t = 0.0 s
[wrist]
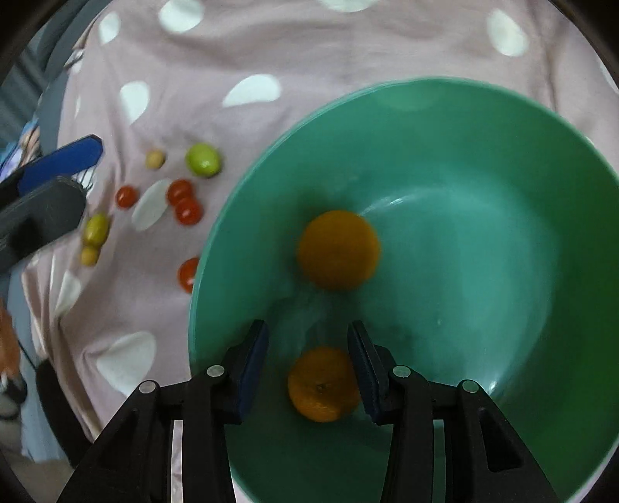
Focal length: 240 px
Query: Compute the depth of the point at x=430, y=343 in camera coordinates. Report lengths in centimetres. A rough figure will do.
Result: 13
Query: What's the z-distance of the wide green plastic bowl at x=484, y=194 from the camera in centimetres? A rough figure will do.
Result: 12
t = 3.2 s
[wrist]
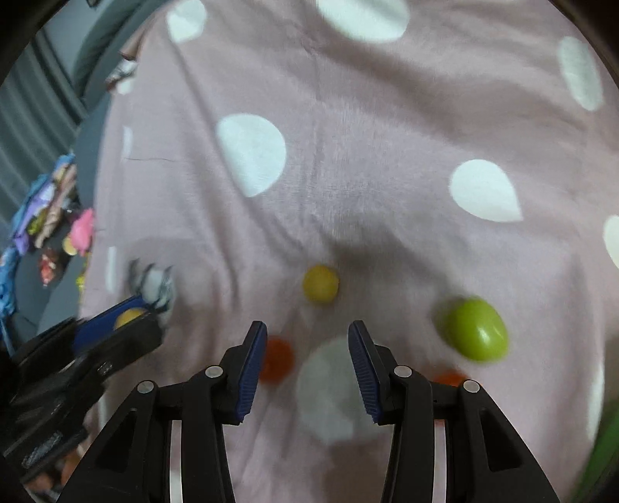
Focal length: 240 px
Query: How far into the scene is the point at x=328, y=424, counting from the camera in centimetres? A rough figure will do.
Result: 12
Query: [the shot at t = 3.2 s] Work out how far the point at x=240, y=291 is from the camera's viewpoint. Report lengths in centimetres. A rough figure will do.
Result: 19
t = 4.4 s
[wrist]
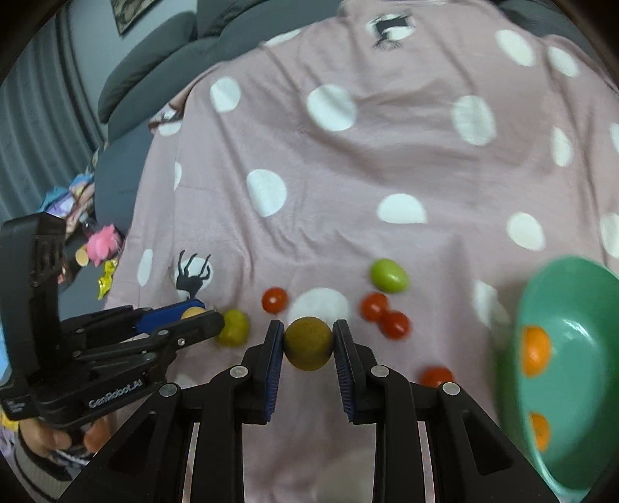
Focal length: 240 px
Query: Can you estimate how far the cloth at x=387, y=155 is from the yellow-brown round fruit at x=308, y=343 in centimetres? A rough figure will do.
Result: 28
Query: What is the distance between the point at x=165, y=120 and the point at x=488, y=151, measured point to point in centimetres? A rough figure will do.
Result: 60
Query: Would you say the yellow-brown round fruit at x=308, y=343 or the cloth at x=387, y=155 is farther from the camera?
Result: cloth
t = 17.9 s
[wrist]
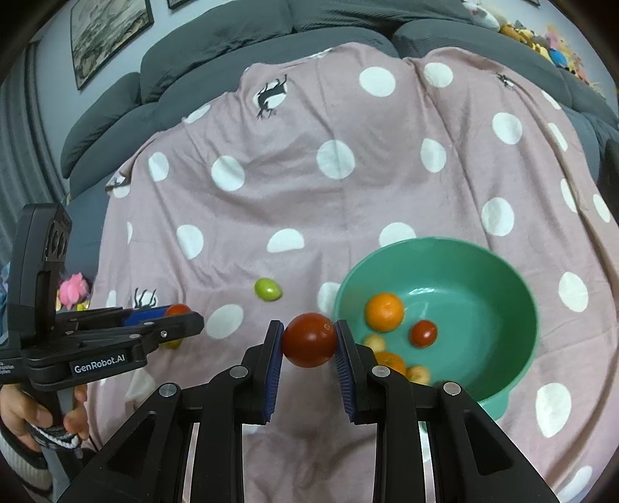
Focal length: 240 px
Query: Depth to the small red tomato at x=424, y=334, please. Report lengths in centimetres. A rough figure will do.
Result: 22
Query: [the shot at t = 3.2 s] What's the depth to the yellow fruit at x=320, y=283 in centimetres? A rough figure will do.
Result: 16
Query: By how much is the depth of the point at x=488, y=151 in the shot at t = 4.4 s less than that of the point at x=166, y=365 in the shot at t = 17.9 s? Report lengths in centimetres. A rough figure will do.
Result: 6
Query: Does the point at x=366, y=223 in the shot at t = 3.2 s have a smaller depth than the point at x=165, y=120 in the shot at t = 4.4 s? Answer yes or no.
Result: yes
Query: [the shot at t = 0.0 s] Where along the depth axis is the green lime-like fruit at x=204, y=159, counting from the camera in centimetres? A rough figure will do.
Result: 20
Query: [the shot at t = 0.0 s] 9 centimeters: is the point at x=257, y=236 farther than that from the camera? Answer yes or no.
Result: yes
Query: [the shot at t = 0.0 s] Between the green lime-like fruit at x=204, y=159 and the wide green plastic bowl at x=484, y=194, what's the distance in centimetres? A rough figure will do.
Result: 24
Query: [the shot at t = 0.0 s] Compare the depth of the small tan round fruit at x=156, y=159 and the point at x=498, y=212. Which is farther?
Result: small tan round fruit at x=156, y=159
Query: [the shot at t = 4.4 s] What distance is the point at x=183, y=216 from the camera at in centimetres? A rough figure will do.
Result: 33
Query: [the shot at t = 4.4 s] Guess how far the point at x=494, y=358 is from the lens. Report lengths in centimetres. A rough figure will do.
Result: 13
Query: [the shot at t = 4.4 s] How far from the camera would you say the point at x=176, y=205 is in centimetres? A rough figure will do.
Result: 33
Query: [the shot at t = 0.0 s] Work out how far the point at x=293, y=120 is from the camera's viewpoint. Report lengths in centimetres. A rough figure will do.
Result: 18
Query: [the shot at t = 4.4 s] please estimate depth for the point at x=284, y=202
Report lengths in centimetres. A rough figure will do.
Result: 32
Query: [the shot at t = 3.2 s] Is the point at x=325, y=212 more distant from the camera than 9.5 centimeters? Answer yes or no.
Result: yes
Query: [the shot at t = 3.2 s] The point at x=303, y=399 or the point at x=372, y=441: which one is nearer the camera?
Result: point at x=372, y=441
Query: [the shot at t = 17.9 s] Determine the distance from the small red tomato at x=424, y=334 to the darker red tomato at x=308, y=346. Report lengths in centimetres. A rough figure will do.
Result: 17
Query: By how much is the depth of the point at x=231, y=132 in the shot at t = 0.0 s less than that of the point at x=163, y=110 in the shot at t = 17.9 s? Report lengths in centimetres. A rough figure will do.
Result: 28
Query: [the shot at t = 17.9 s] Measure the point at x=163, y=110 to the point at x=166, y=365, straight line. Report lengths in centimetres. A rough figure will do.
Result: 68
